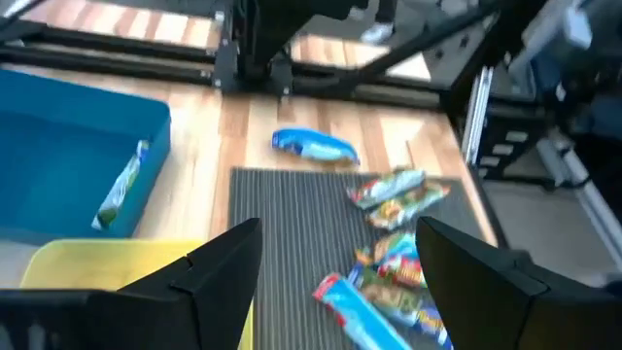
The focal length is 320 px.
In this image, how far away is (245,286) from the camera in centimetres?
8.7

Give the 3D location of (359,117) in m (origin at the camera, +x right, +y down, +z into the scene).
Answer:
(0.079, -0.105, 0.540)

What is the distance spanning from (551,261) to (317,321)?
1.70m

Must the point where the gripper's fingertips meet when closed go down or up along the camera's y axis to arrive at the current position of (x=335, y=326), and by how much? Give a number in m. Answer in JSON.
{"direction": "down", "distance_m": 0.143}

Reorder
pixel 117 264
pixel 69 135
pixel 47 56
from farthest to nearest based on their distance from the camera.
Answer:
pixel 47 56
pixel 69 135
pixel 117 264

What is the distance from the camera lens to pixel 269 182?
0.43 meters

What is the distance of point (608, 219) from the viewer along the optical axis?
167.6 cm

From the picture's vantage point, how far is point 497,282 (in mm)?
67

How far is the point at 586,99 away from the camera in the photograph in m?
0.58

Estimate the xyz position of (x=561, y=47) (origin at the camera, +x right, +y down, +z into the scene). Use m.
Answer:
(1.054, -0.558, 1.323)

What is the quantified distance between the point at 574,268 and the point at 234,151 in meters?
1.85

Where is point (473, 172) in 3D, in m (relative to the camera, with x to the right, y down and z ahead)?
(0.267, -0.010, 0.521)

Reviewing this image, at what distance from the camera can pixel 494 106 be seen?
603 millimetres

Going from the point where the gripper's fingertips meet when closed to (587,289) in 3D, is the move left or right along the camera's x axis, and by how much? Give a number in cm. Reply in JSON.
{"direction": "right", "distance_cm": 4.3}

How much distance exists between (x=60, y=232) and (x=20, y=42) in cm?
32.7

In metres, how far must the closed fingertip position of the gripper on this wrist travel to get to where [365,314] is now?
0.26

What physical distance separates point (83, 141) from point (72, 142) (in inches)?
0.47

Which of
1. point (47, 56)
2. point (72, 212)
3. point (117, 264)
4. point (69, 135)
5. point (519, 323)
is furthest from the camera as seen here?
point (47, 56)

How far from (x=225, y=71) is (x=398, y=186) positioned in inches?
12.74

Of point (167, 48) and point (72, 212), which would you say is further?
point (167, 48)

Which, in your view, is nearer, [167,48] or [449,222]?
[449,222]

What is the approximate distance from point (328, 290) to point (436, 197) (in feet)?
0.69

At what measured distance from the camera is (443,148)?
1.766 ft

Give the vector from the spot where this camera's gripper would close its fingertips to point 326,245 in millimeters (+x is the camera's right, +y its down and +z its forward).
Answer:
(6, 65, 286)

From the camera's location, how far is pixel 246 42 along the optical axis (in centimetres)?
44.2

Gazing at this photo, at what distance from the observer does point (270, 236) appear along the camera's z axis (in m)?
0.39

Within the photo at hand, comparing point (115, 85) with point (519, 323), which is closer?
point (519, 323)
